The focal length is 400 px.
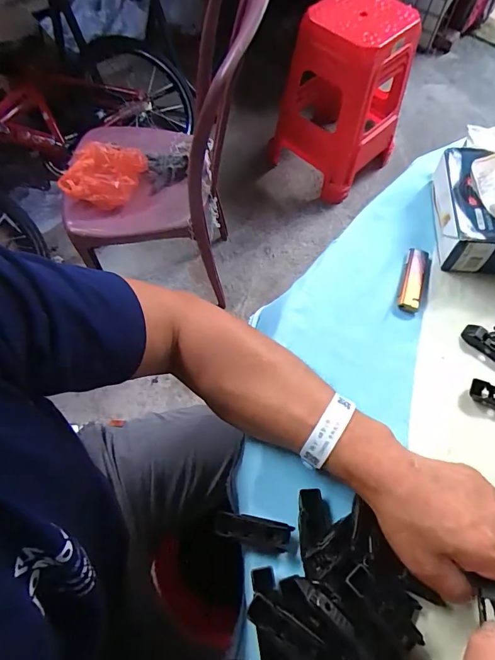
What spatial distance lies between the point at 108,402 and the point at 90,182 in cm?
65.2

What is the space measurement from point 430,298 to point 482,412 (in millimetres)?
129

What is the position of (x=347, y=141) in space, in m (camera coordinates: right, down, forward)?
(0.347, -0.652, 1.380)

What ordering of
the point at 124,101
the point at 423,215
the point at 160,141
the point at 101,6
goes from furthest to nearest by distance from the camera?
the point at 101,6, the point at 124,101, the point at 160,141, the point at 423,215

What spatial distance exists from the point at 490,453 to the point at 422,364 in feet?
0.327

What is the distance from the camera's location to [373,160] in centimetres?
161.9

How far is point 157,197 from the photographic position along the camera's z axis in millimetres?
1069

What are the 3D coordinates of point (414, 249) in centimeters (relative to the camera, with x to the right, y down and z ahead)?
(19.4, -9.3, 46.4)

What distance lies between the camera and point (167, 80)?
1.814 metres

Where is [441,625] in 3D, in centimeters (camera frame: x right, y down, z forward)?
(15.4, 23.4, 31.7)

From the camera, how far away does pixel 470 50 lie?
2.171m

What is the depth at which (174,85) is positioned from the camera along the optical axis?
1811 mm

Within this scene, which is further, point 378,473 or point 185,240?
point 185,240

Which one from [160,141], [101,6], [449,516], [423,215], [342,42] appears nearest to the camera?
[449,516]

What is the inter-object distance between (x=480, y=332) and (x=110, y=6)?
8.314 feet

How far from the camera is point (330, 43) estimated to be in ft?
4.344

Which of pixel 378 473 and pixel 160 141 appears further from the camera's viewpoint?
pixel 160 141

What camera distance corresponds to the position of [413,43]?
51.61 inches

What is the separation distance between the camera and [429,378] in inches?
15.94

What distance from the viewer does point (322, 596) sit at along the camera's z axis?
301 mm

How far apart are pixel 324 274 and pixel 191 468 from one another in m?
0.367

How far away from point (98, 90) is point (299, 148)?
32.95 inches

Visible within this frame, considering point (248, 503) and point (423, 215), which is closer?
point (248, 503)
